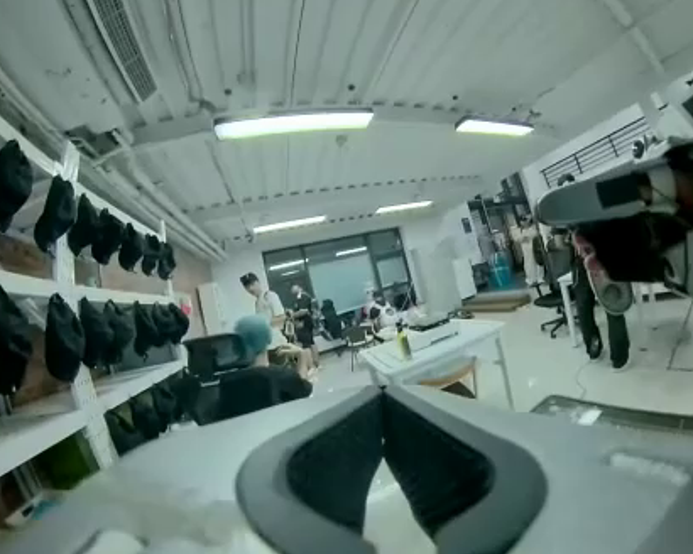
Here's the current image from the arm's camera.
Measured from the camera, the point at 391,71 is 1.70 m away.
The point at 548,88 has a depth from the camera of 1.88 m.
Straight-line distance, the point at 391,71 to the point at 151,186: 2.29 m.
From the lens, the point at 477,95 is about 2.05 m away.
In this image, the depth of the point at 558,348 is roughly 2.08 m.
